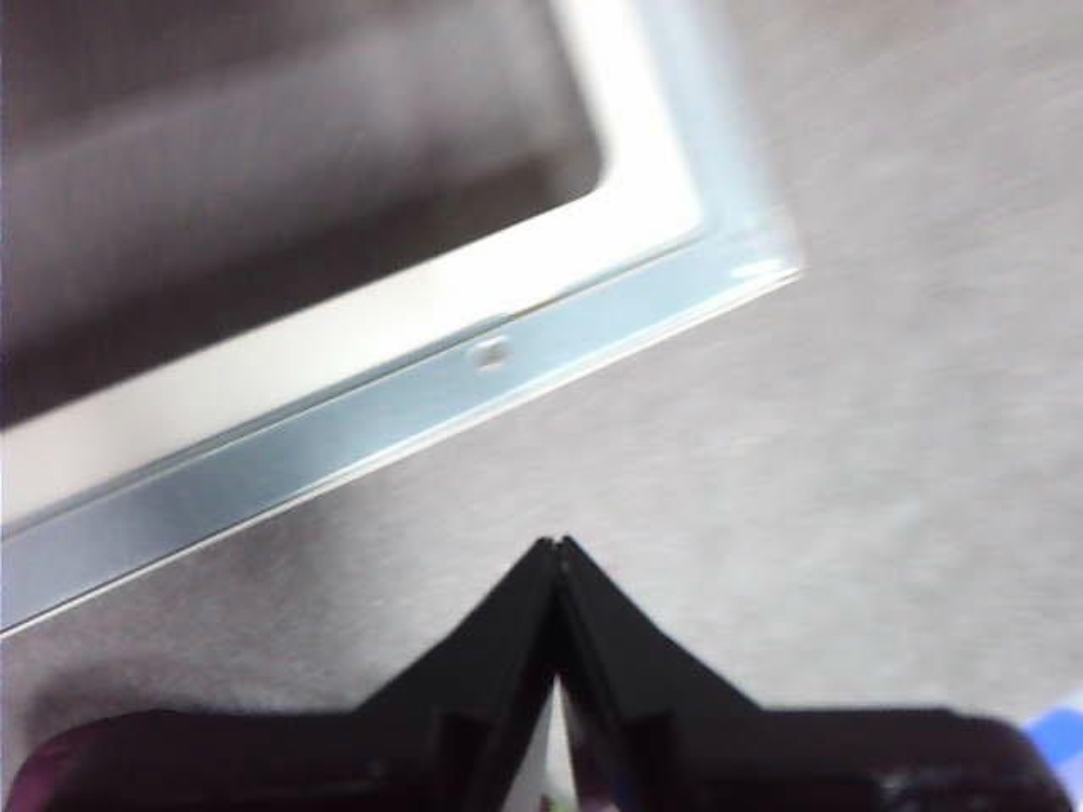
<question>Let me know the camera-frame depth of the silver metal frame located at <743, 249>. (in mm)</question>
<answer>211</answer>
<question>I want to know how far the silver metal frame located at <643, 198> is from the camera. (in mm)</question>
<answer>204</answer>
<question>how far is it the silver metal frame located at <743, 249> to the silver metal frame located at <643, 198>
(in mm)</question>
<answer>31</answer>
